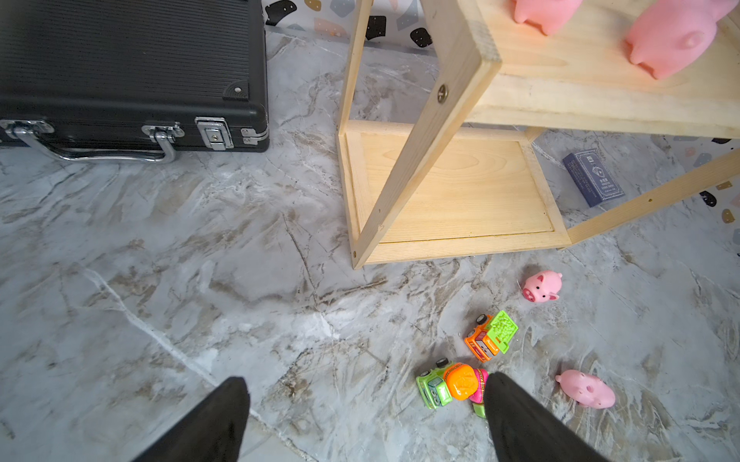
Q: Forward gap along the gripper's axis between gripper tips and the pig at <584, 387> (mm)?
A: 119 millimeters
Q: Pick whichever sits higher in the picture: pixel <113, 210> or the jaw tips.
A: pixel <113, 210>
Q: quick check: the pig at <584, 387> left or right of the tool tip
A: right
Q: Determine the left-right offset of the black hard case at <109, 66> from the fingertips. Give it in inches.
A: left: 9.4 inches
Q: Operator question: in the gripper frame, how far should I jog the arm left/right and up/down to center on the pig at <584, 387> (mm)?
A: right: 236 millimeters, then down: 170 millimeters
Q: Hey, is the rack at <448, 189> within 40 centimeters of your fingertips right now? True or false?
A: true
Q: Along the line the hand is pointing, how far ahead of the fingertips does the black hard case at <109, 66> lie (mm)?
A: 223 millimeters
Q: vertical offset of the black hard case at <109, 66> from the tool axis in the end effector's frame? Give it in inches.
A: up: 4.5 inches
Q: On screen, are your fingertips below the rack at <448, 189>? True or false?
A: true
